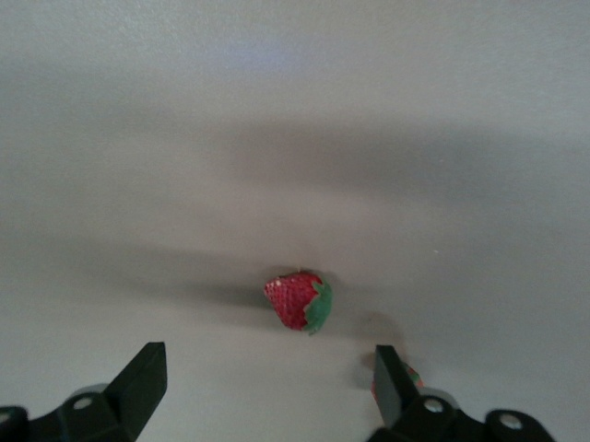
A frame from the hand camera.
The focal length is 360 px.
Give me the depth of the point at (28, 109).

167 mm

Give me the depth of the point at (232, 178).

180 mm

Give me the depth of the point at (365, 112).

168 mm

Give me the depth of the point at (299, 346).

222 mm

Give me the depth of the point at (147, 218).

189 mm

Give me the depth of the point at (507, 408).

241 mm

